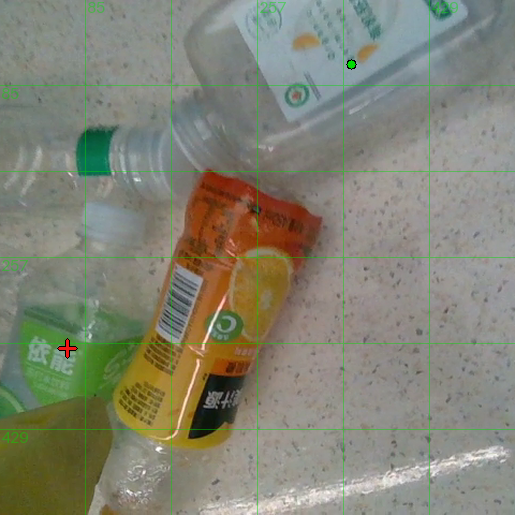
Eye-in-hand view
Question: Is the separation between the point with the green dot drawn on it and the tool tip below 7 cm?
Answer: no

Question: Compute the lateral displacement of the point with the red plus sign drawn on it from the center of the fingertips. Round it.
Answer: left by 12 cm

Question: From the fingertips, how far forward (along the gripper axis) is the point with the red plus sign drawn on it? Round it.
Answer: 9 cm

